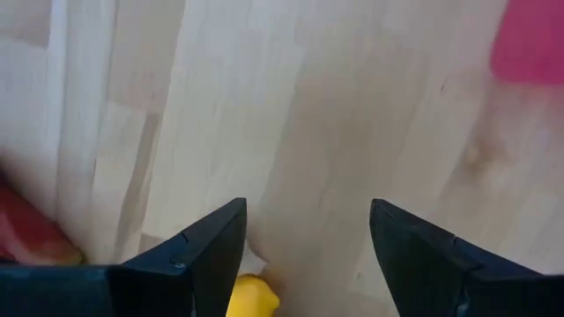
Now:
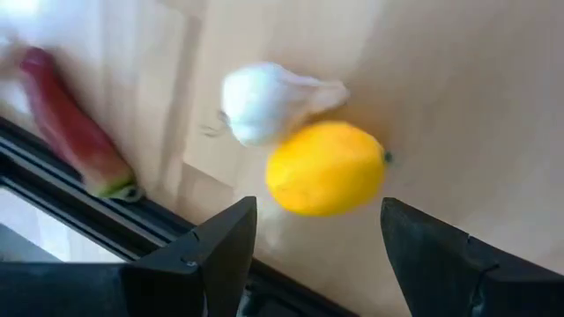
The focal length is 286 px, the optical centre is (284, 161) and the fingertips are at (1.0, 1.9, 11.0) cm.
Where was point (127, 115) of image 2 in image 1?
[82, 200]
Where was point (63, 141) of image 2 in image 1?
[12, 236]
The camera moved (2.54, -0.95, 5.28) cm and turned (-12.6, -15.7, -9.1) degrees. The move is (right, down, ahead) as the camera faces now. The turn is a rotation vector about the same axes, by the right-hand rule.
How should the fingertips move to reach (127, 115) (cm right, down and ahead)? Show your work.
Same point in image 1: (82, 200)
Lens distortion: small
With the camera's turn undone = (82, 200) rotated by (12.6, 15.7, 9.1) degrees = (183, 113)
Shift in x = 183 - 127 = 56 px
Pixels from centre = 183 - 284 = -101 px
Depth = (focal length * move right - pixels from centre * move ahead) / shift = (286 * 2.54 - (-101) * 5.28) / 56 = (726.44 - (-533.28)) / 56 = 1259.72 / 56 = 22.5 cm
Right of the camera = (x - centre x) * depth / focal length = (127 - 284) * 22.5 / 286 = -12.4 cm
Down from the camera = (y - centre y) * depth / focal length = (115 - 161) * 22.5 / 286 = -3.6 cm
Offset = (right, down, depth) - fingertips = (-12.4, -3.6, 22.5) - (1.0, 1.9, 11.0) = (-13.4, -5.5, 11.5) cm
If I closed now, would that point be between the fingertips? no
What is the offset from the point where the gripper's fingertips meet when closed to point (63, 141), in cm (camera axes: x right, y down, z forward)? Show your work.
Same point in image 1: (12, 236)
Lens distortion: small
With the camera's turn undone = (12, 236) rotated by (12.6, 15.7, 9.1) degrees = (133, 134)
Shift in x = 133 - 63 = 70 px
Pixels from centre = 133 - 284 = -151 px
Depth = (focal length * move right - pixels from centre * move ahead) / shift = (286 * 2.54 - (-151) * 5.28) / 70 = (726.44 - (-797.28)) / 70 = 1523.72 / 70 = 21.8 cm
Right of the camera = (x - centre x) * depth / focal length = (63 - 284) * 21.8 / 286 = -16.8 cm
Down from the camera = (y - centre y) * depth / focal length = (141 - 161) * 21.8 / 286 = -1.5 cm
Offset = (right, down, depth) - fingertips = (-16.8, -1.5, 21.8) - (1.0, 1.9, 11.0) = (-17.8, -3.4, 10.8) cm
If I closed now, would that point be between the fingertips? no
